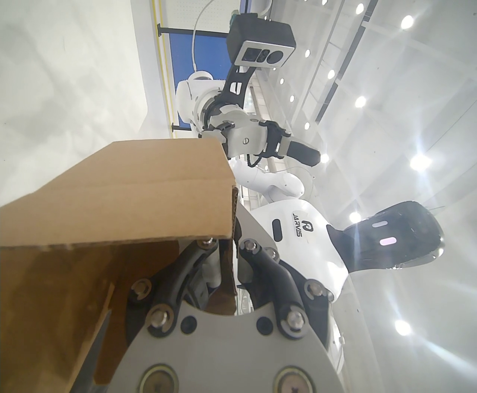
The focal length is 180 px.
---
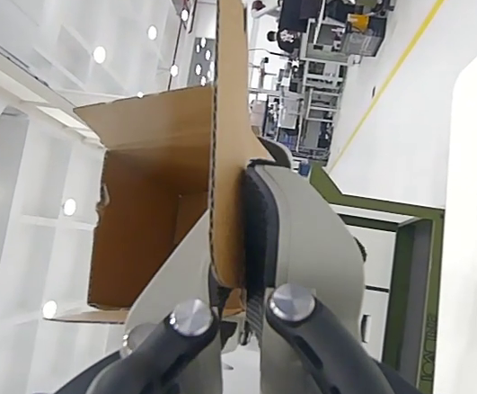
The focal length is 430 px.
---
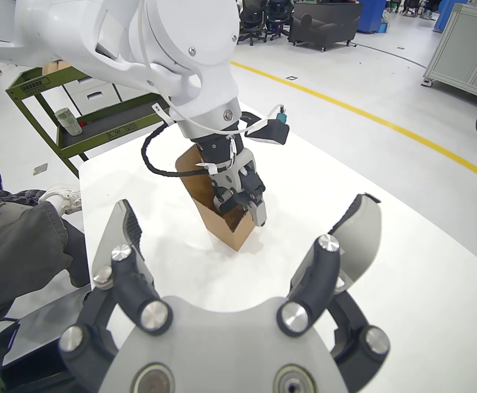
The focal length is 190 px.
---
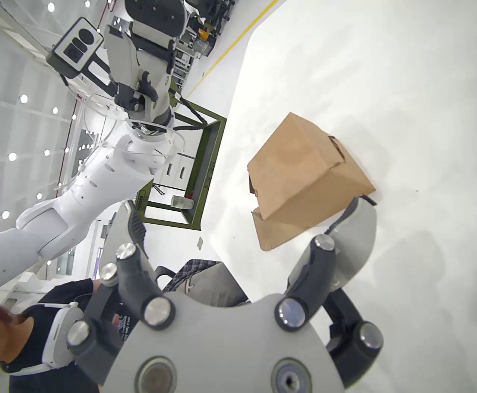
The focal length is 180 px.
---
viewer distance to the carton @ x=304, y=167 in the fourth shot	14.8 centimetres
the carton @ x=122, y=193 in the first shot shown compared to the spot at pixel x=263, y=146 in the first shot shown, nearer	the carton @ x=122, y=193 in the first shot shown
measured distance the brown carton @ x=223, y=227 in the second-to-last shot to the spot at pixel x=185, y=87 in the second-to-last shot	20.1 centimetres
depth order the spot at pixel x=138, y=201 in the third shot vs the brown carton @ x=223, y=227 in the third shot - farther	the spot at pixel x=138, y=201 in the third shot
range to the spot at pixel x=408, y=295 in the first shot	296.7 centimetres
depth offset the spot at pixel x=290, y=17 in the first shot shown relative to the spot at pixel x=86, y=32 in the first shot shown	527.3 centimetres
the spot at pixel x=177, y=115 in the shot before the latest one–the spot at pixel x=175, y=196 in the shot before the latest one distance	29.0 centimetres
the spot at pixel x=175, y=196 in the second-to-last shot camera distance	43.6 centimetres
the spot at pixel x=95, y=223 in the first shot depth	6.2 centimetres
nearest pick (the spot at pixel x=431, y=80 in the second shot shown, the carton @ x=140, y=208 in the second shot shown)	the carton @ x=140, y=208 in the second shot shown
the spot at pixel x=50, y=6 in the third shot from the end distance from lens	481.3 centimetres
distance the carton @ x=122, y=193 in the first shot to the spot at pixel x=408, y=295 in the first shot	474.4 centimetres
